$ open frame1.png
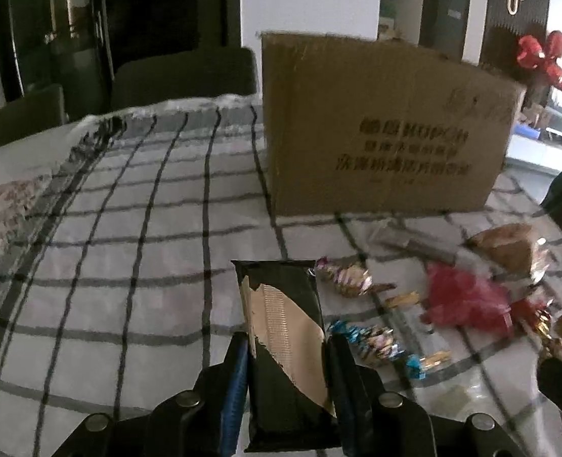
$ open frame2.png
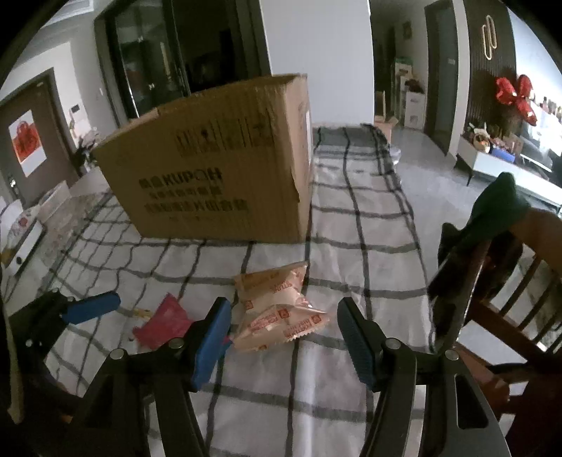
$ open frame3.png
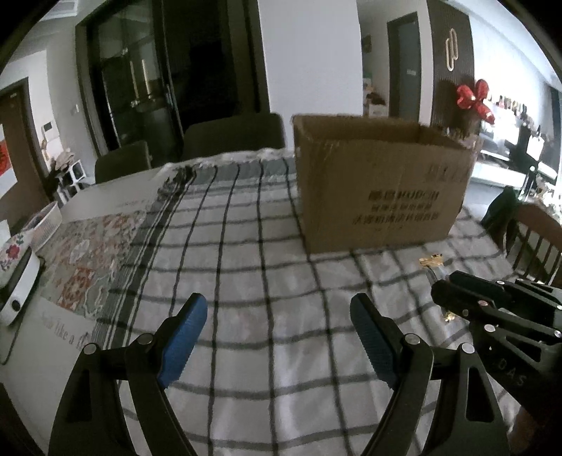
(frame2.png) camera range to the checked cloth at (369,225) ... 8.8 inches
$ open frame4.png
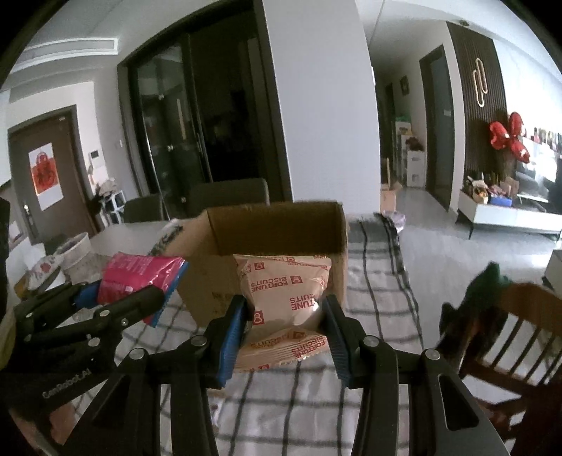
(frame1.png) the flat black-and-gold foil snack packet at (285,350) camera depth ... 4.4 inches
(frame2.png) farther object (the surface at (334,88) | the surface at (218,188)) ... The surface at (334,88)
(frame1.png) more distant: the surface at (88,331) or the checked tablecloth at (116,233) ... The checked tablecloth at (116,233)
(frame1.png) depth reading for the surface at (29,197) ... 13.4 inches
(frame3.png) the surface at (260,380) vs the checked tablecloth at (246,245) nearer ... The surface at (260,380)
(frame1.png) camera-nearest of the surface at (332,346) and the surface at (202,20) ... The surface at (332,346)
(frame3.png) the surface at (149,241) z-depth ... 13.2 inches
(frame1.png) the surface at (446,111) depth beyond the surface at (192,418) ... 5.8 inches
